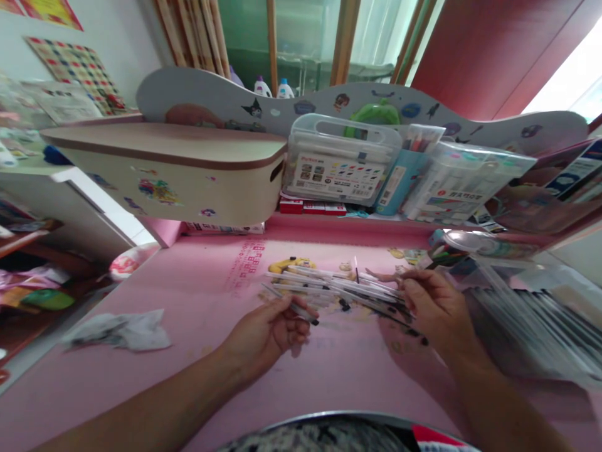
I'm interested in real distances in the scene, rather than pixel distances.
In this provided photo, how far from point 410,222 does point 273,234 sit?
1.038ft

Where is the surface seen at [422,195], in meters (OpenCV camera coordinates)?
(0.192, -0.063, 0.287)

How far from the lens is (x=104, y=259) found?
1.24 meters

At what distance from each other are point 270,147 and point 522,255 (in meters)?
0.54

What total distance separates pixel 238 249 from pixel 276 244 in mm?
86

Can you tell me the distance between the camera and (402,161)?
0.910 ft

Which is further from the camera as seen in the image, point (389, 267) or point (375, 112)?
point (389, 267)

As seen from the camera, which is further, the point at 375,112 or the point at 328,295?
the point at 328,295

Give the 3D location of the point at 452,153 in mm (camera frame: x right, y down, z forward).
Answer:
(200, -127, 235)

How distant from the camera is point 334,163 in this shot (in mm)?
292

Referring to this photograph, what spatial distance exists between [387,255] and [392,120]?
0.36 m

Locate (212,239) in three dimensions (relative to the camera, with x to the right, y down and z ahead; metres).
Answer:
(-0.206, 0.042, 0.484)

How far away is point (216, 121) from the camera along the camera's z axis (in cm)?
33.3

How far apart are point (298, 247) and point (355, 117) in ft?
1.15

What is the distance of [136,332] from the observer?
0.29 metres

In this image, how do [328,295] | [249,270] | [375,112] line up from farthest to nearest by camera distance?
[249,270], [328,295], [375,112]

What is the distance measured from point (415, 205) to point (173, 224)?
0.49m

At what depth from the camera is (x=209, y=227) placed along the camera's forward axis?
1.662ft

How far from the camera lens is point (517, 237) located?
1.084 ft

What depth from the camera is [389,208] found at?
0.34 metres

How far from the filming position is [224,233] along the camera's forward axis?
19.60 inches

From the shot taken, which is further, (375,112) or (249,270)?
(249,270)

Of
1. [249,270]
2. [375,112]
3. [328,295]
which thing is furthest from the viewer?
[249,270]
